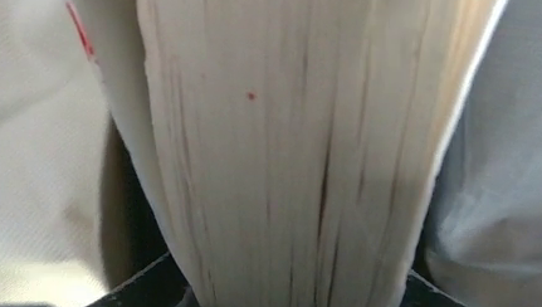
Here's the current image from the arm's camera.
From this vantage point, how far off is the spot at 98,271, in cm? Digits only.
17.7
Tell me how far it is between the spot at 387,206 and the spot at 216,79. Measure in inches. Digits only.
1.0
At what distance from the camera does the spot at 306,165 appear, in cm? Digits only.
6.6
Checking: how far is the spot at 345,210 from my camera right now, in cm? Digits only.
6.8
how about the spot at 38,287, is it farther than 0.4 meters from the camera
No.
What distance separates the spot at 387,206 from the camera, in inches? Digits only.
2.7
